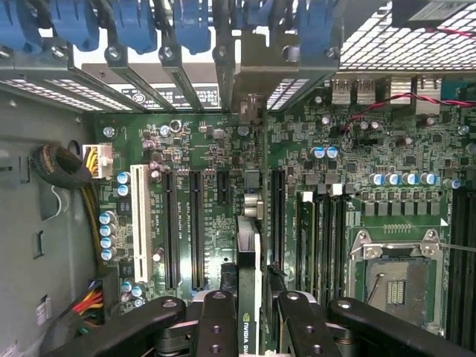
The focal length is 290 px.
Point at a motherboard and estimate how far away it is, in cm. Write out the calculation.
Position in the image: (341, 198)
Edge pixels: (103, 238), (450, 217)
Span in the image = √((450 − 103)² + (238 − 217)²) = 348 px
Actual span ≈ 27.0 cm
Distance from the camera = focal length × actual span ÷ span in the image = 290 × 27.0 ÷ 348 = 22.5 cm
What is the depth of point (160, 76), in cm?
13.1
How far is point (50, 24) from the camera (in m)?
0.104
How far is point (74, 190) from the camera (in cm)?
20.0
